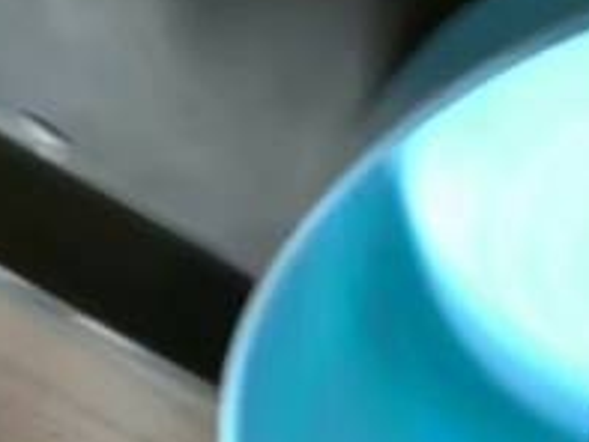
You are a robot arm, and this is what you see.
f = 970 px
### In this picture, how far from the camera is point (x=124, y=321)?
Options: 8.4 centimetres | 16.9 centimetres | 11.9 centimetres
16.9 centimetres

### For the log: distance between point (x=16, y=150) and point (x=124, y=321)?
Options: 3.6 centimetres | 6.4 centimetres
3.6 centimetres

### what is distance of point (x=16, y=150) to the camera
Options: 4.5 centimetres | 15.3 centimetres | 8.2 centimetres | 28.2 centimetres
15.3 centimetres

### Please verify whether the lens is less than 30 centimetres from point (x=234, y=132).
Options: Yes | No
Yes

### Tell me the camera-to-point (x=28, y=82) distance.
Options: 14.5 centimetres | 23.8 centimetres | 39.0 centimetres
14.5 centimetres

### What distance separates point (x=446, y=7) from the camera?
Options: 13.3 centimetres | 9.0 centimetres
13.3 centimetres

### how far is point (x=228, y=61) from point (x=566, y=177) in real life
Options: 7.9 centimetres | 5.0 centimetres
5.0 centimetres

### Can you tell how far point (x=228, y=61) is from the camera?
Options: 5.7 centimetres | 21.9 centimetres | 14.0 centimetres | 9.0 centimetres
14.0 centimetres

